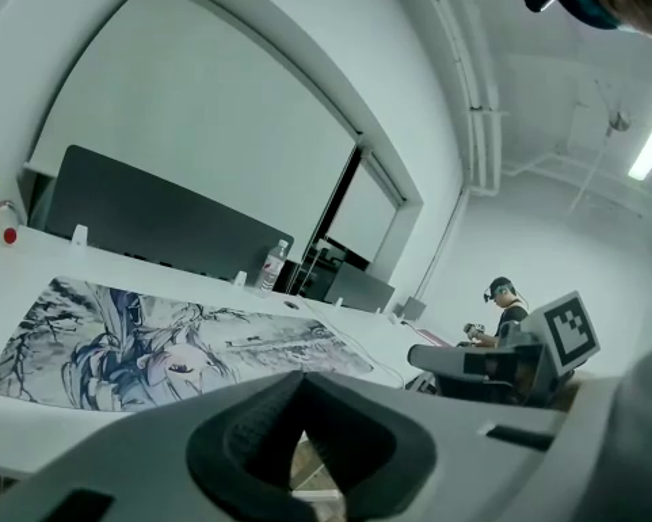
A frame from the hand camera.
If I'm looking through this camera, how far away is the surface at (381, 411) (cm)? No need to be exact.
The surface at (381, 411) sits about 6 cm away.

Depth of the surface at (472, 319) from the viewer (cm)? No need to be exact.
Somewhere near 232 cm.

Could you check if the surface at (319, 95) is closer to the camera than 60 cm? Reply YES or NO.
NO

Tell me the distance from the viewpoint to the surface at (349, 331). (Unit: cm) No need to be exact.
Its depth is about 84 cm.

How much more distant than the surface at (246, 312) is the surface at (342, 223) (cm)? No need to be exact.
The surface at (342, 223) is 84 cm farther back.

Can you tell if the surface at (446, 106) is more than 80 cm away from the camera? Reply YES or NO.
YES

